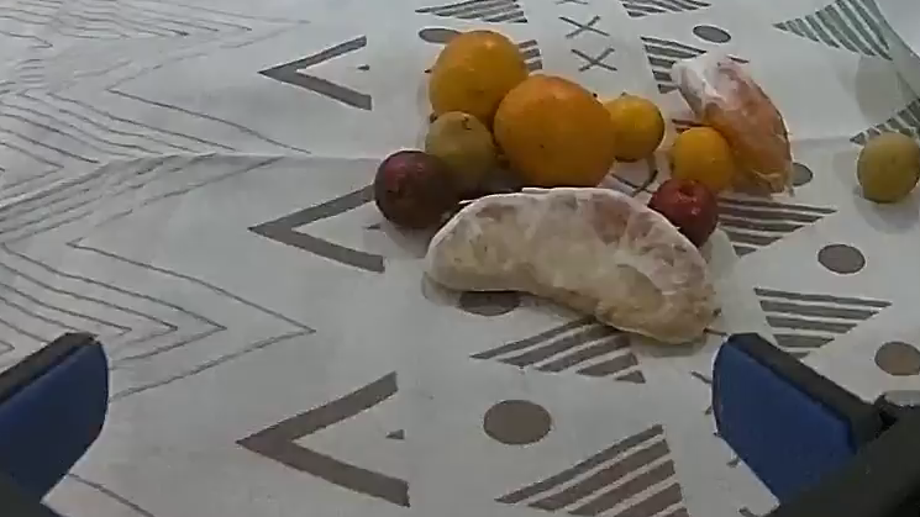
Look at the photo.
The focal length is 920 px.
Reading the image line by line, starting at the top like a page of text, which of the peeled segment near (599, 254) or the yellow-green fruit near (456, 137) comes later?
1) the peeled segment
2) the yellow-green fruit

1

Suppose a straight sweep across the picture passes the peeled segment near (599, 254) and then the yellow-green fruit near (456, 137). Does it end on the left or right side?
1) right
2) left

2

Scanning the photo from its left edge to its right, does the centre come before or after the peeled segment near (599, 254)?
1) after
2) before

2

